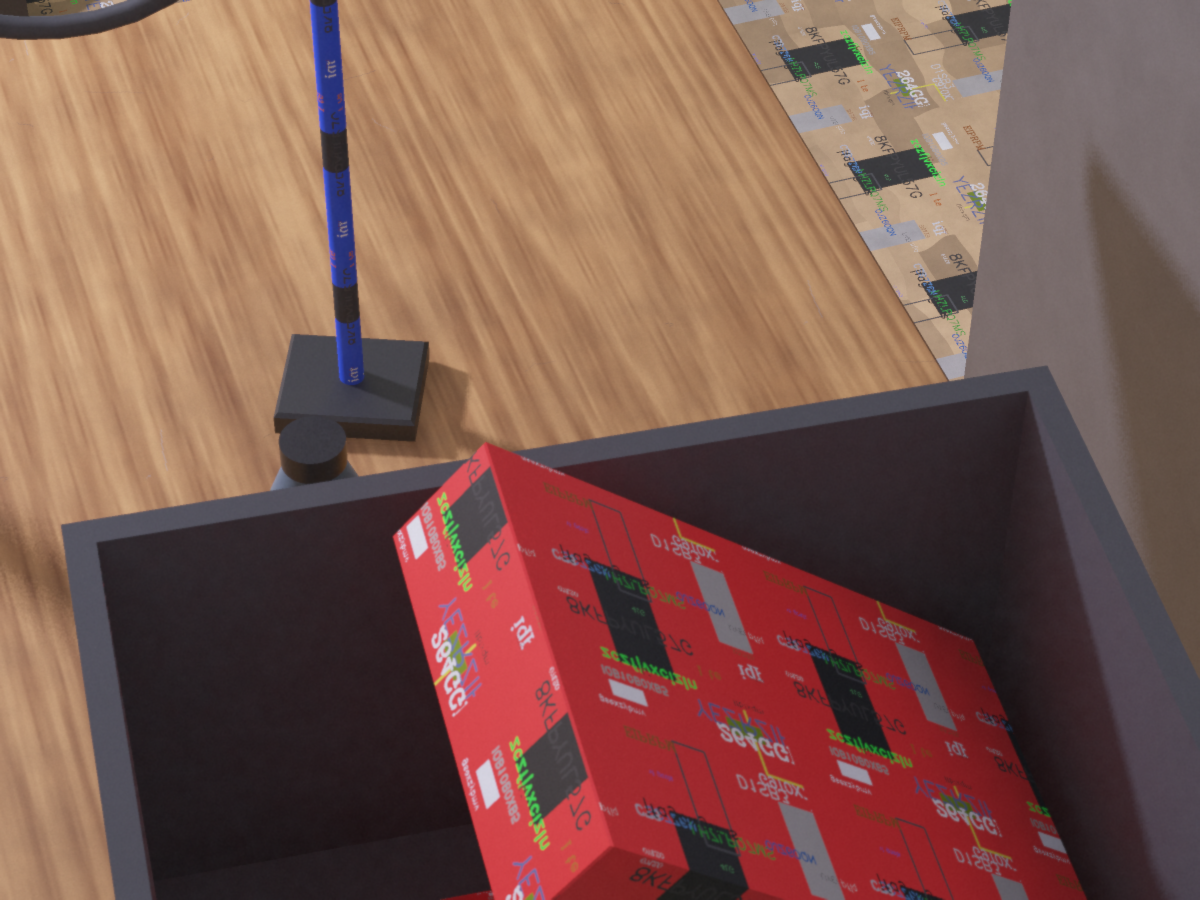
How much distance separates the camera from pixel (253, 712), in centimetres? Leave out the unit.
124
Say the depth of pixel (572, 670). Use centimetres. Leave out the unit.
104
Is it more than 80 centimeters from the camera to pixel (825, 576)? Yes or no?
yes
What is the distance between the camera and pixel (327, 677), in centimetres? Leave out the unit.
124
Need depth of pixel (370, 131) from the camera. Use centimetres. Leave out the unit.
167
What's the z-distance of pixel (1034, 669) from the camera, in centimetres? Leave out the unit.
126
